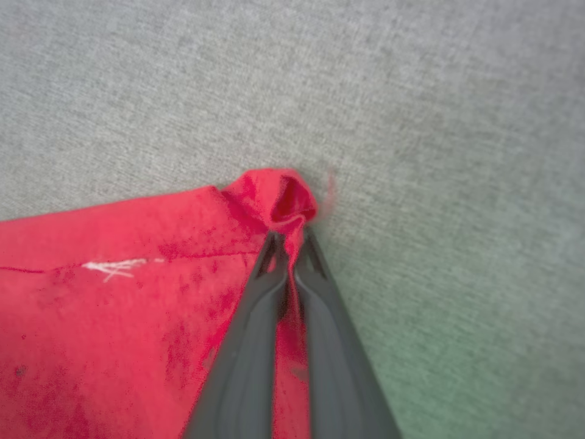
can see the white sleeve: N
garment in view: Y
